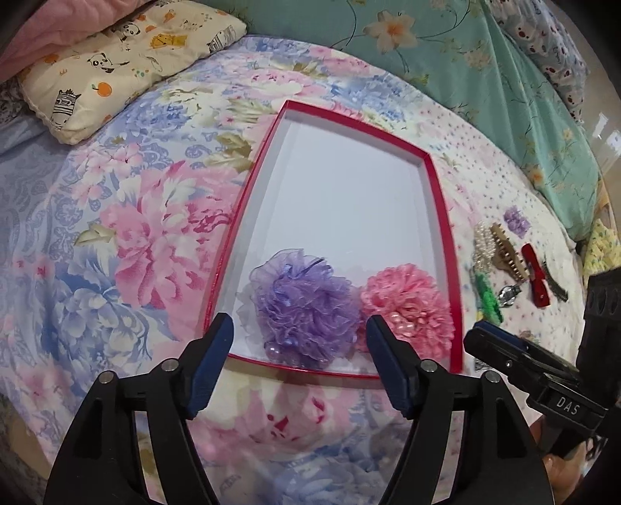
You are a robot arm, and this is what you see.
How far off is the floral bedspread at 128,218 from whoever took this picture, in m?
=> 0.169
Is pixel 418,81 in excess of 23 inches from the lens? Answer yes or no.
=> no
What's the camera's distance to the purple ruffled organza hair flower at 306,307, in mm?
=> 152
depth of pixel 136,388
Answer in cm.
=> 6.2
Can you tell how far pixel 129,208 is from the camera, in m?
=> 0.173
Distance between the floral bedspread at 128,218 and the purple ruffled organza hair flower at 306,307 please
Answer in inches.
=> 6.6
